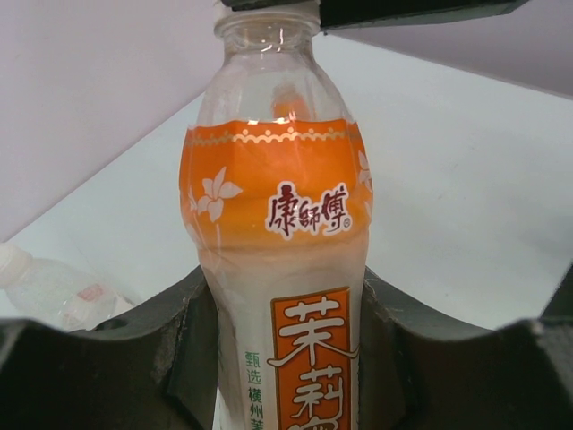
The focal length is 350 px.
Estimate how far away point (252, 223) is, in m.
0.084
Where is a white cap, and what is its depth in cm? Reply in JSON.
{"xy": [14, 260], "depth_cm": 27.4}
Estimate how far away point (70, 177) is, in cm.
64.3
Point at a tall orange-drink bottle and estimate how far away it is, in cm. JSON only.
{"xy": [275, 184], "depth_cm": 8.3}
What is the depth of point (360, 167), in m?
0.095
